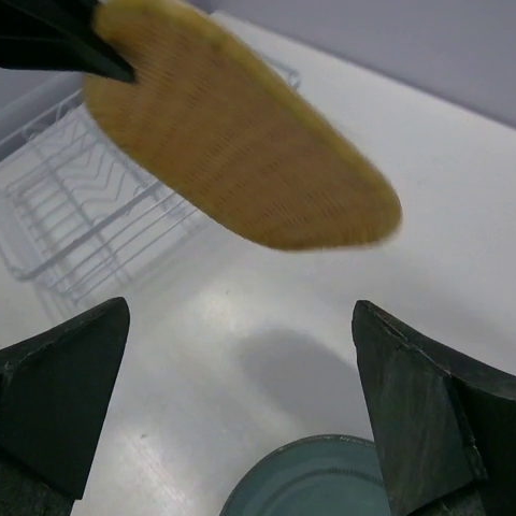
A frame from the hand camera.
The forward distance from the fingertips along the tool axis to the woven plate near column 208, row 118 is 12 centimetres.
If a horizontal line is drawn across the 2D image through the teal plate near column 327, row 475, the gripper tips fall above it.
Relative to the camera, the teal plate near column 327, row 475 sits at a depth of 37 centimetres.
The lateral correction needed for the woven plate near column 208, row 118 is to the left.
